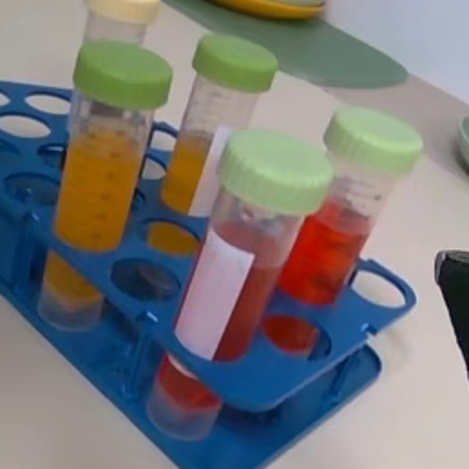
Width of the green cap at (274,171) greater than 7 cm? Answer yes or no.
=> No
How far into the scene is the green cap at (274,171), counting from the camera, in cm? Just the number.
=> 20.9
